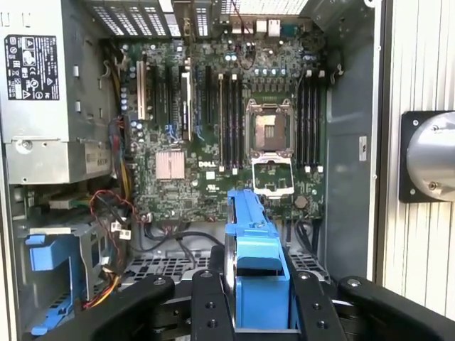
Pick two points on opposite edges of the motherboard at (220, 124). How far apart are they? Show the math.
Physical size: about 30.8 cm
Endpoints: (125, 128), (324, 121)
Apparent size = sqrt((324 - 125)^2 + (128 - 121)^2) = 199 px
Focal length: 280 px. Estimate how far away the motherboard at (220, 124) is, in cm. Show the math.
Depth = focal length * physical size / apparent size = 280 * 30.8 / 199 = 43.3 cm
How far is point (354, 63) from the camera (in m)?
0.357
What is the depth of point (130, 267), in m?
0.423
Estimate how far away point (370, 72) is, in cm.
31.4
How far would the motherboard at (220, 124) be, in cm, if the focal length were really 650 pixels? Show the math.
Depth = focal length * physical size / apparent size = 650 * 30.8 / 199 = 100.6 cm
